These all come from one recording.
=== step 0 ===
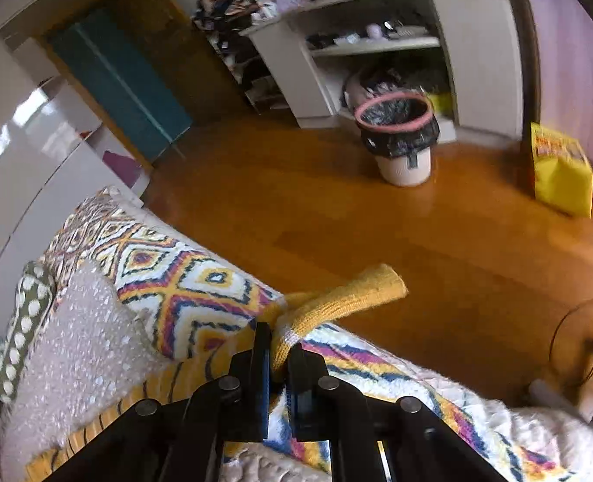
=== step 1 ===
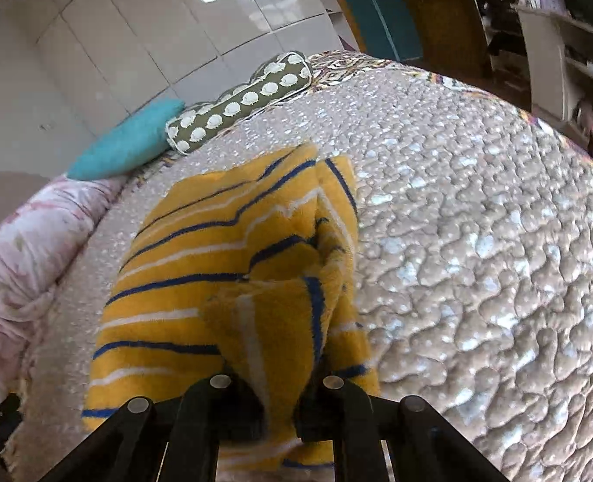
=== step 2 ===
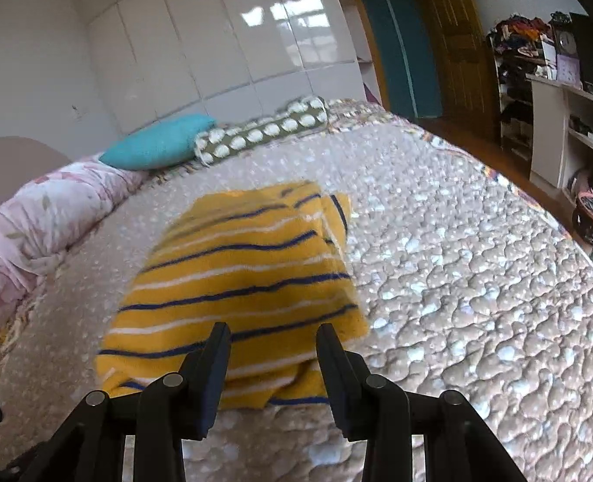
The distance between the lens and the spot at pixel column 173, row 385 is 0.07m.
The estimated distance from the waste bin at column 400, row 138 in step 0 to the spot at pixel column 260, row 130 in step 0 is 1.29m.
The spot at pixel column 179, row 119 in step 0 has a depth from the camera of 2.74m.
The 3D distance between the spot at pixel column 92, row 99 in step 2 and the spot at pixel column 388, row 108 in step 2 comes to 3.01m.
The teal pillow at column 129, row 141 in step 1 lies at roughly 0.63m from the camera.
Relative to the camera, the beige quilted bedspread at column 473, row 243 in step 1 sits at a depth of 0.15m.
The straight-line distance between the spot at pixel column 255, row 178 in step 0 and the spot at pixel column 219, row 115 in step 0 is 1.54m.
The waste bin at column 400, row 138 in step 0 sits 0.73m from the camera.
